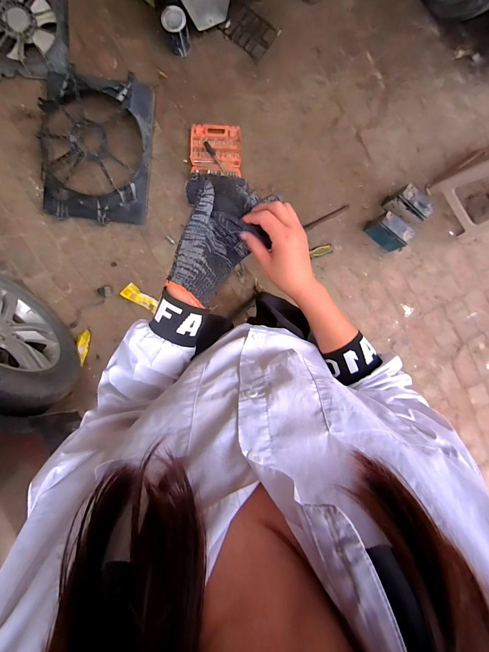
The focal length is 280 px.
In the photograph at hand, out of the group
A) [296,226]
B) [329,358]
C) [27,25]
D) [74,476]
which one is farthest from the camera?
[27,25]

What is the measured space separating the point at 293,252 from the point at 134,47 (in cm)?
164.4

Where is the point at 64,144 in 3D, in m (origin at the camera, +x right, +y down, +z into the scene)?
(-0.866, -0.877, 1.358)

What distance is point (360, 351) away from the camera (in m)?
0.414

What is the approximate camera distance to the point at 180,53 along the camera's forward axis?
4.360 feet

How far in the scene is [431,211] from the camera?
4.292 ft

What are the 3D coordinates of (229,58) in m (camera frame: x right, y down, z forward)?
(-0.074, -1.306, 1.377)

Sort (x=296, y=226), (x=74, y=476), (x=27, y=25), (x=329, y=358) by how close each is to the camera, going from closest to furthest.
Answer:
1. (x=74, y=476)
2. (x=296, y=226)
3. (x=329, y=358)
4. (x=27, y=25)

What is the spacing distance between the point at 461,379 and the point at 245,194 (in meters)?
1.766

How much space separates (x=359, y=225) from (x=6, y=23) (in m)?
1.816

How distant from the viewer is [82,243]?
142.4 centimetres

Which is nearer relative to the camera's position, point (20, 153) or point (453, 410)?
point (20, 153)

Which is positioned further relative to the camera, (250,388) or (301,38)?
(301,38)

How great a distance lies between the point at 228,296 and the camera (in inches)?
58.23

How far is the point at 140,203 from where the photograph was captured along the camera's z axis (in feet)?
4.528

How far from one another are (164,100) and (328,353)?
1539 mm

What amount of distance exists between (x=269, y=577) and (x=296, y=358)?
0.208 m

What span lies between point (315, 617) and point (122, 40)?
1996 millimetres

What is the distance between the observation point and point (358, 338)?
0.419m

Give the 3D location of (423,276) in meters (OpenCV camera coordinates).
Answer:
(0.944, -0.264, 1.487)

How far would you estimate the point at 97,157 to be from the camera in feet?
4.171

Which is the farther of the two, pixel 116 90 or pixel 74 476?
pixel 116 90

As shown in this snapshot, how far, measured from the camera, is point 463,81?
1.416 m
